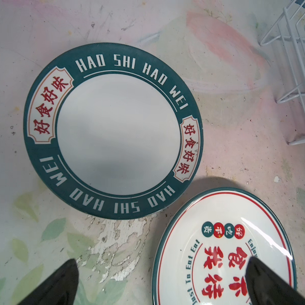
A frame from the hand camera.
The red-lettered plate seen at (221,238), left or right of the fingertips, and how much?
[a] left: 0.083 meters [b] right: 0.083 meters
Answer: [b] right: 0.083 meters
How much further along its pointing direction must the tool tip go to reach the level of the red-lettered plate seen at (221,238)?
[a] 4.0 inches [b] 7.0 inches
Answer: [a] 4.0 inches
